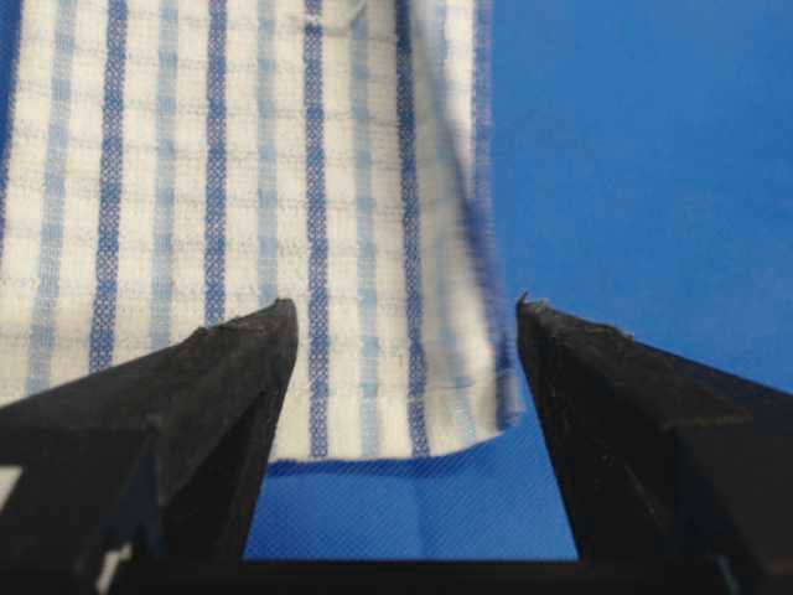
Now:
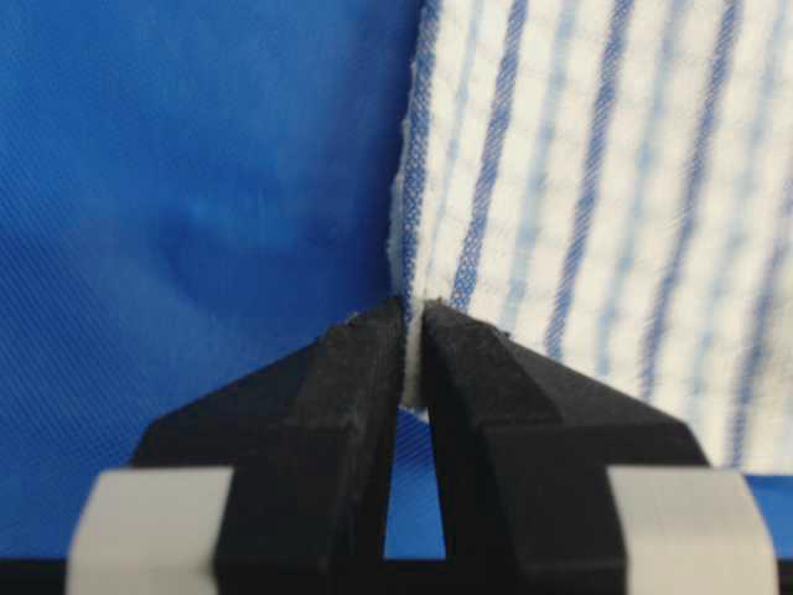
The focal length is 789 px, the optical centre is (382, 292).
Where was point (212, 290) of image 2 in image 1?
out of view
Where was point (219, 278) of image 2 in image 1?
out of view
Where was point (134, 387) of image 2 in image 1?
out of view
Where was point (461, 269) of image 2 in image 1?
[96, 329]
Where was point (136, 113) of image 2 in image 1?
out of view
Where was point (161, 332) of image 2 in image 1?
out of view
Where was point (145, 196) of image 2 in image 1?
out of view
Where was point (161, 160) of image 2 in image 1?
out of view
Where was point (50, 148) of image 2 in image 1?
out of view
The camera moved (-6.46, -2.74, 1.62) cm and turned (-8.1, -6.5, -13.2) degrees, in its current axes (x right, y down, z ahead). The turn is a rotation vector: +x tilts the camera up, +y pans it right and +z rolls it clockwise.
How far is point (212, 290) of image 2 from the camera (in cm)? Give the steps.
Match in image 1: out of view, so can't triangulate
Estimated depth ≈ 18.2 cm
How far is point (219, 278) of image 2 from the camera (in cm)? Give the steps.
Match in image 1: out of view, so can't triangulate
Estimated depth ≈ 18.2 cm
